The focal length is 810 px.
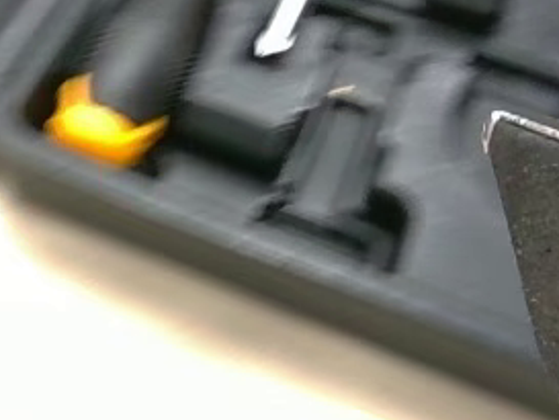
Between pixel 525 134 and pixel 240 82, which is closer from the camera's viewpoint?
pixel 525 134

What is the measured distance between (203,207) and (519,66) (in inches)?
4.13

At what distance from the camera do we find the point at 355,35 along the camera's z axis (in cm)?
23.0

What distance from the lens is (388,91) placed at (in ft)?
0.698

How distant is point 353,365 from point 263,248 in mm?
40

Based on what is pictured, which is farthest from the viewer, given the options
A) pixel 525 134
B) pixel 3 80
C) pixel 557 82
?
pixel 557 82

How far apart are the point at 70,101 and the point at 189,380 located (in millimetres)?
71

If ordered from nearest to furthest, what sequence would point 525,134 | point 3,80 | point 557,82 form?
point 525,134, point 3,80, point 557,82

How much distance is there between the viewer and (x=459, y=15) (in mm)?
230

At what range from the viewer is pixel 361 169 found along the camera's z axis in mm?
205

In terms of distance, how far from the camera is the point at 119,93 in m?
0.188

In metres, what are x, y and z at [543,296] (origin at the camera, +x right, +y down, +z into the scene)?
(0.029, 0.009, 0.096)

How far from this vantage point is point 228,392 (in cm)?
18.5

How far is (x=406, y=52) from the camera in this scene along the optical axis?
0.226 metres

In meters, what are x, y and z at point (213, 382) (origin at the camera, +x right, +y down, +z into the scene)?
(-0.015, 0.039, 0.186)

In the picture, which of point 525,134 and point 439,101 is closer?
point 525,134

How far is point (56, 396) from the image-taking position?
0.179m

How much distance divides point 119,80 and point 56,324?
0.060 metres

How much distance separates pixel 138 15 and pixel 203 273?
2.66 inches

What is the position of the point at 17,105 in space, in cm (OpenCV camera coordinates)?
(-6.1, -2.4, 18.1)

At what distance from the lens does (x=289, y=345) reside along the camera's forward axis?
0.634 ft

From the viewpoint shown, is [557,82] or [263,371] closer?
[263,371]
